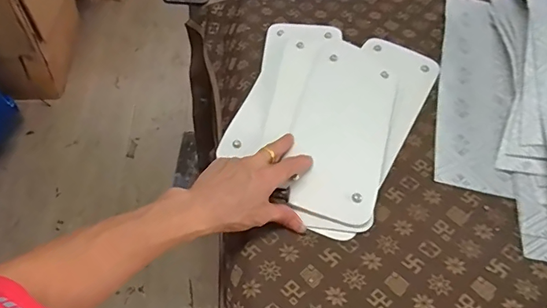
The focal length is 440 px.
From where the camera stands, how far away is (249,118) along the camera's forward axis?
617mm

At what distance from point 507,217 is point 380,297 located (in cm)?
20.0

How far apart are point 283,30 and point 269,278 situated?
44.1 centimetres

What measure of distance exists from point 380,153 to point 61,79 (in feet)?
4.459

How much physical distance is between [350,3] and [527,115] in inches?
13.77

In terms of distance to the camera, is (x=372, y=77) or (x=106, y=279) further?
(x=372, y=77)

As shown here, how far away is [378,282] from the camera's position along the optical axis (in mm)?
513

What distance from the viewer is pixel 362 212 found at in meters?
0.545

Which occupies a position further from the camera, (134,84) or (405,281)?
(134,84)

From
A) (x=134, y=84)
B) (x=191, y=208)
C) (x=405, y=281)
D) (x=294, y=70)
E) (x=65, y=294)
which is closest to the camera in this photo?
(x=65, y=294)

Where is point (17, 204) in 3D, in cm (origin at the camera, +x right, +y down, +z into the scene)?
(-82.5, 16.2, 127.8)

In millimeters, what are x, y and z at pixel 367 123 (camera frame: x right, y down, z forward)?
(122, -39, 636)

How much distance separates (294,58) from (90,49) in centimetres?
134.1

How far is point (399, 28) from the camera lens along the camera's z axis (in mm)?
808

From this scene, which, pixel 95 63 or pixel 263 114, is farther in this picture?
pixel 95 63

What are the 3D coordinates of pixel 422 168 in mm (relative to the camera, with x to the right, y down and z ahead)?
(190, 21, 627)

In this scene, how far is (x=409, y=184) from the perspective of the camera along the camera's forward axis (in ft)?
1.988

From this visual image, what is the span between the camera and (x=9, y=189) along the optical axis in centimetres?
128.4

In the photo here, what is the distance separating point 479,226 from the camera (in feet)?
1.894

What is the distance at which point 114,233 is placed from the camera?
1.333ft

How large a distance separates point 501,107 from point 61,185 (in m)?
1.202

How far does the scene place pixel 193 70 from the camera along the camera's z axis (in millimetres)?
948

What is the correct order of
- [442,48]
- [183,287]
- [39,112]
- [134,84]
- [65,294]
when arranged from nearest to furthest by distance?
[65,294] < [442,48] < [183,287] < [39,112] < [134,84]
